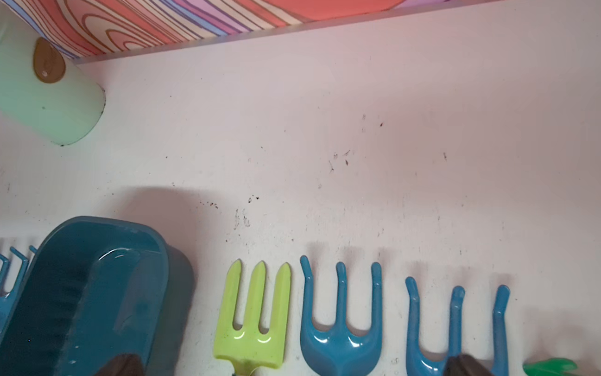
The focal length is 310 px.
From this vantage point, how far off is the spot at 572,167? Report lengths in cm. 28.5
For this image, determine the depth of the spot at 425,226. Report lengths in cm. 29.5
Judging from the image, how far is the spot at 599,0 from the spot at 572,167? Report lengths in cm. 20.0
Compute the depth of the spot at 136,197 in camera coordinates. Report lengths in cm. 38.6
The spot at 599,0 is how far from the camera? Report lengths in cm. 34.5
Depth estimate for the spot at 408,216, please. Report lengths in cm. 30.2
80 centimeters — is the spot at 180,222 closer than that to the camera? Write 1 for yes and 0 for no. 1
